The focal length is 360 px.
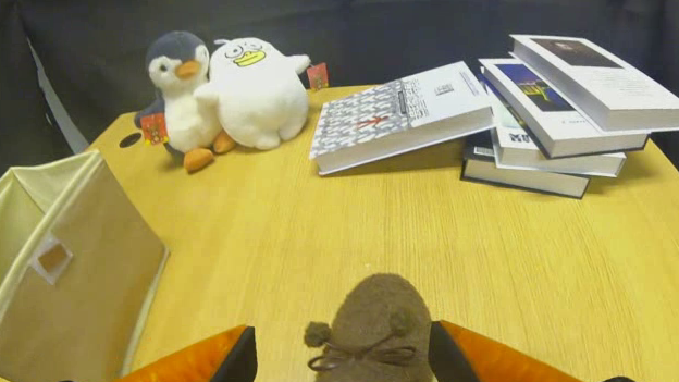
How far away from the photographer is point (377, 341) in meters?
0.229

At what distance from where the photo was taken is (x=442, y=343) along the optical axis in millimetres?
131

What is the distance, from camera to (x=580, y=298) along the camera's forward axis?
0.918 feet

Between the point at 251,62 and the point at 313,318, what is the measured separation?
16.75 inches

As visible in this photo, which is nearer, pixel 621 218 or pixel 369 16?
pixel 621 218

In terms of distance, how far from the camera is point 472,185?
42.4 cm

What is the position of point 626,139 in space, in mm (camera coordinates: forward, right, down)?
(311, 331, -68)

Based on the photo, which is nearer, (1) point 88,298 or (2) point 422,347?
(2) point 422,347

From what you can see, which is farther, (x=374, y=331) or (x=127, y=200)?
(x=127, y=200)

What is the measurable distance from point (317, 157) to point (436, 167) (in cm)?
15.9

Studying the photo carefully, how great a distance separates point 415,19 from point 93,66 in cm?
88.2

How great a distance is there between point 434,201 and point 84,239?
383 mm

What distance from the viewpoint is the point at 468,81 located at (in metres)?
0.457

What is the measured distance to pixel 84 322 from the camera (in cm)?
24.6

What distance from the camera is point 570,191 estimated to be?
371mm

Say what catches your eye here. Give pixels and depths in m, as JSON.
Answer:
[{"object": "brown fuzzy slipper", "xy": [368, 307], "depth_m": 0.261}, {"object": "beige fabric storage box", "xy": [72, 310], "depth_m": 0.235}, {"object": "white duck", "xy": [259, 90], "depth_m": 0.505}, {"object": "penguin", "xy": [181, 97], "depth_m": 0.495}, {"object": "wooden table", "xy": [572, 276], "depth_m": 0.300}]

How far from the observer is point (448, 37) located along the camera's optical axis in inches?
28.34

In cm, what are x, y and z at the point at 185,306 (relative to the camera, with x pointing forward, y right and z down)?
(35.5, -17.2, 14.8)
